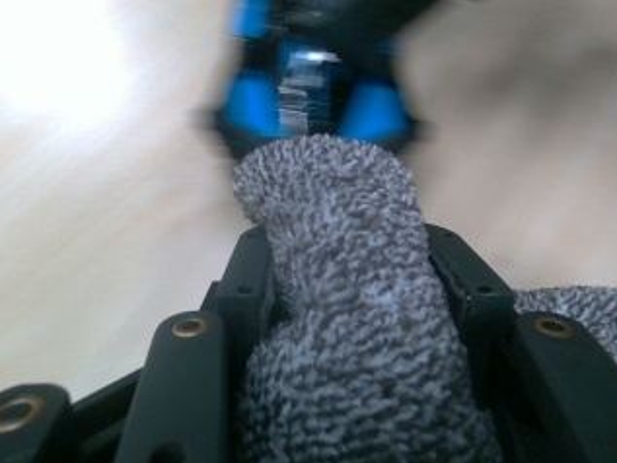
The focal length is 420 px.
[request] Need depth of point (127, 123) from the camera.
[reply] approximately 18.9 cm
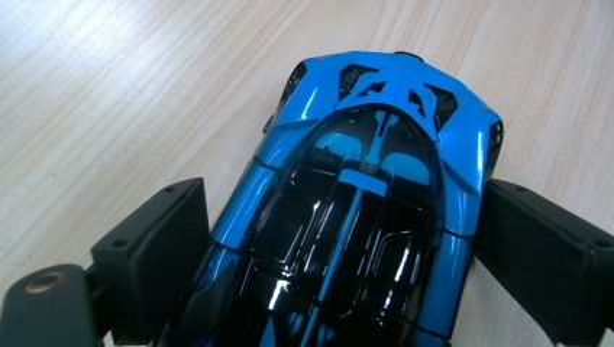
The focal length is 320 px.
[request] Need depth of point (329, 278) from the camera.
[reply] approximately 6.9 cm
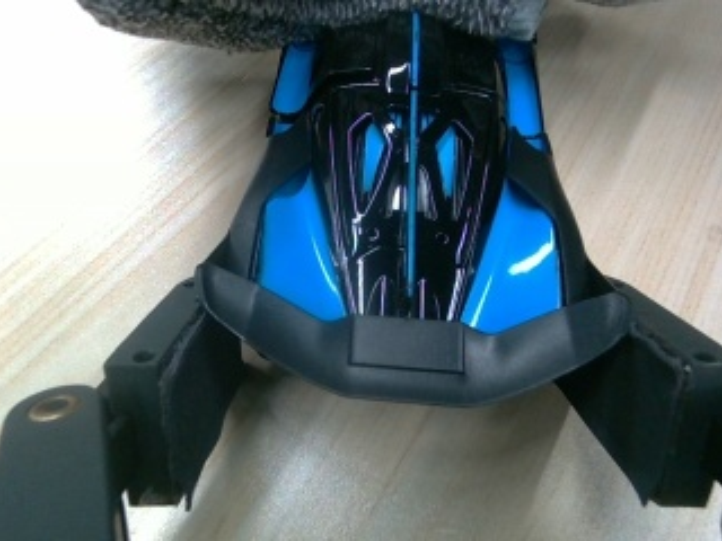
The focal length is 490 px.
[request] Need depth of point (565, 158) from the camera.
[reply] approximately 14.1 cm
